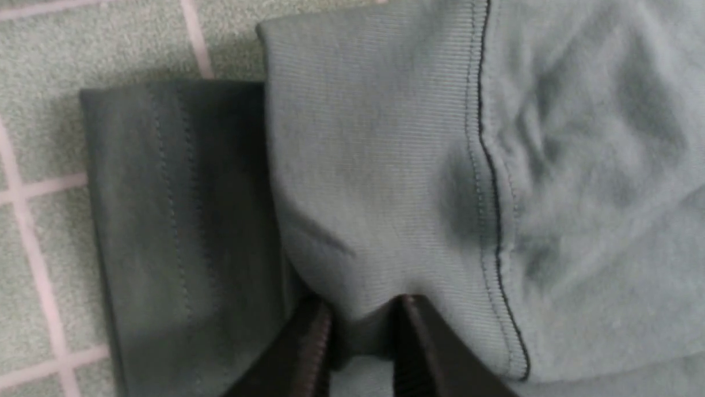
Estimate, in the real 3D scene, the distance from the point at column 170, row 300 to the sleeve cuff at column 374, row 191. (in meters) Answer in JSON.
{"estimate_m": 0.052}

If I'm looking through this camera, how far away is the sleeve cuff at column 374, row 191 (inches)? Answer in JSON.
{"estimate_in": 4.7}

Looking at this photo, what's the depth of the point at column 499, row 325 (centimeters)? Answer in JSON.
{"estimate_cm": 12.6}

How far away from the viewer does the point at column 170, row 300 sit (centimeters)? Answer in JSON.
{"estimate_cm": 11.6}

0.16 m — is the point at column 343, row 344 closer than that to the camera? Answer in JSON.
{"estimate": true}

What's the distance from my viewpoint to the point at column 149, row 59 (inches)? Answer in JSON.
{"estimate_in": 4.7}

